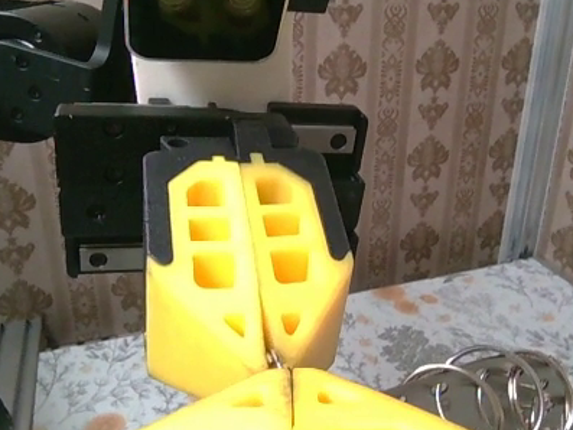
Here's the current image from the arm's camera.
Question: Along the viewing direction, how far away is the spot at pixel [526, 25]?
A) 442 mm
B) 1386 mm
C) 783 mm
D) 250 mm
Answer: C)

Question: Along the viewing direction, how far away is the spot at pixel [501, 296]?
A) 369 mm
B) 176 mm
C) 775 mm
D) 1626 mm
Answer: C)

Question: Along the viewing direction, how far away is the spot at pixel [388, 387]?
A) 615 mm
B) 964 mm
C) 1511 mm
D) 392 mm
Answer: A)

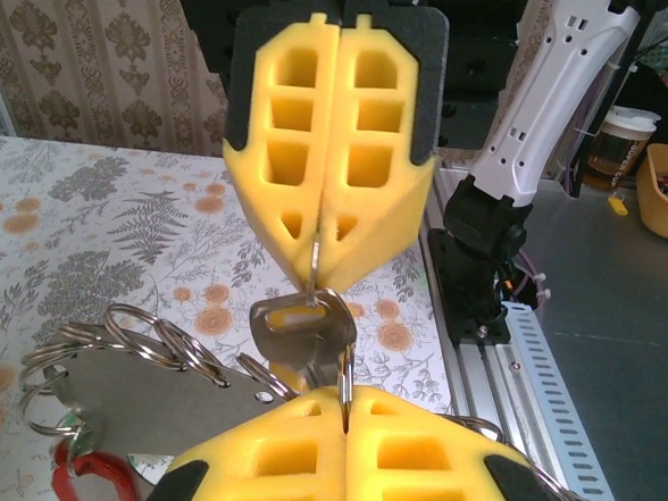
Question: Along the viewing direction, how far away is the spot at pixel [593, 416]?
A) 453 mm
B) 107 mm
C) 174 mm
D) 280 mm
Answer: A)

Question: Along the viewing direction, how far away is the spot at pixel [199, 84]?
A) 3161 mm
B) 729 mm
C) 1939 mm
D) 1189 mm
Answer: B)

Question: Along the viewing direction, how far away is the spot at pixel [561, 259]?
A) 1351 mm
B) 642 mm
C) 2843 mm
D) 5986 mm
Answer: B)

